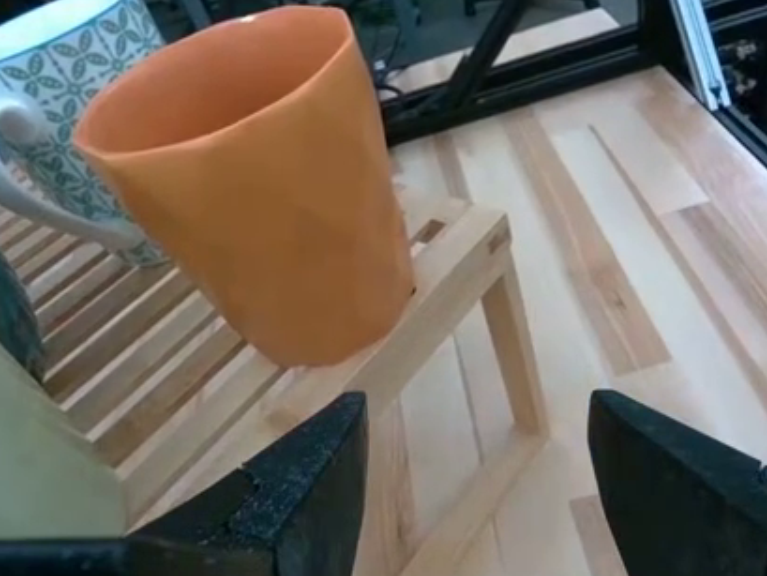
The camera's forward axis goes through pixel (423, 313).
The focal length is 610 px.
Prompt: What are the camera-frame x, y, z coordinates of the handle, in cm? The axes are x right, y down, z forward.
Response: -14.5, -7.1, 21.2

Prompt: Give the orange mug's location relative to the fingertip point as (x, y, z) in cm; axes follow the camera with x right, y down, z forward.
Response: -5.9, -6.3, 4.1

